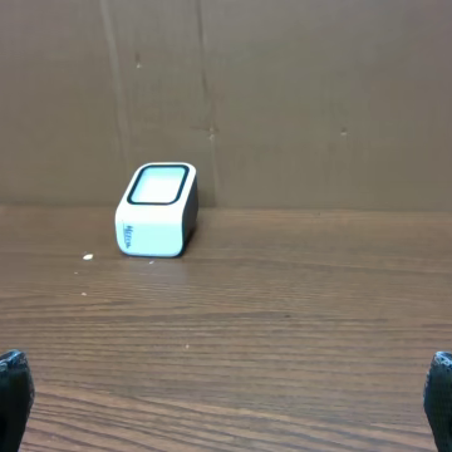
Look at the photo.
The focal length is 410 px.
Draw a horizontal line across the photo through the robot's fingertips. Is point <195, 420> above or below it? Below
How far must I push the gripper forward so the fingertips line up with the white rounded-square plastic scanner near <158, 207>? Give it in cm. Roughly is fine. About 41 cm
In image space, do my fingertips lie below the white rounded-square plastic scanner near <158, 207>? Yes
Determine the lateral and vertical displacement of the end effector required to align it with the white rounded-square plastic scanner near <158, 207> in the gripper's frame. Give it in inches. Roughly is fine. Left: 3 in, down: 5 in
